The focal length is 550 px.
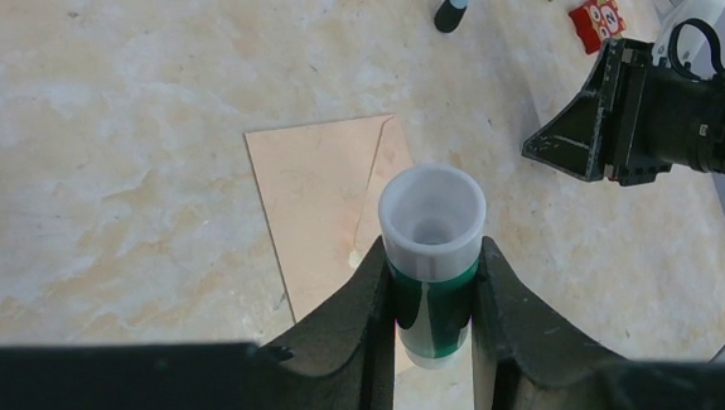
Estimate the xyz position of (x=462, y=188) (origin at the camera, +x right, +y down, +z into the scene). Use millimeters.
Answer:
(20, -3, 110)

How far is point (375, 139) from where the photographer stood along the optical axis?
0.365m

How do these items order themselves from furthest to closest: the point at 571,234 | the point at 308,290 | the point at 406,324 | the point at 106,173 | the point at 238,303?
the point at 571,234, the point at 308,290, the point at 238,303, the point at 106,173, the point at 406,324

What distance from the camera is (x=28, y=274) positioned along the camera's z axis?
0.255 m

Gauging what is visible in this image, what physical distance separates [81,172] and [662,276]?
20.33 inches

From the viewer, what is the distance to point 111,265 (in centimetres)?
27.3

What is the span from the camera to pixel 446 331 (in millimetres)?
127

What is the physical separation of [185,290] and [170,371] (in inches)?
10.42

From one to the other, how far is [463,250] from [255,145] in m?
0.231

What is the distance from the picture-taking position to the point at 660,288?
520 millimetres

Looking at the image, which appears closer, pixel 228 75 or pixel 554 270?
pixel 228 75

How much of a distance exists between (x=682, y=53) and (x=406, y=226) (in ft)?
1.106

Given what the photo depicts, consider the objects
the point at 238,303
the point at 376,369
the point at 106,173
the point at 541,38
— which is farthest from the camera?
the point at 541,38

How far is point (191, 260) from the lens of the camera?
0.291 m

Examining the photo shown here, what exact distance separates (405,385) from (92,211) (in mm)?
200

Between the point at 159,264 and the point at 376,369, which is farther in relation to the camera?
the point at 159,264

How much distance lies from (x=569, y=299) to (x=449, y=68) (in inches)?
8.48

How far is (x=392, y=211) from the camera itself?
0.356 feet

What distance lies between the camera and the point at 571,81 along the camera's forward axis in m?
0.506

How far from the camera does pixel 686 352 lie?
1.722 ft

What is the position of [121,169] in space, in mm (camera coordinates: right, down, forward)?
(-116, -18, 282)

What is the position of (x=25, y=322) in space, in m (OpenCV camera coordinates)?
(-0.141, 0.049, 0.252)

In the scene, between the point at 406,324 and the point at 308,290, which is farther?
the point at 308,290
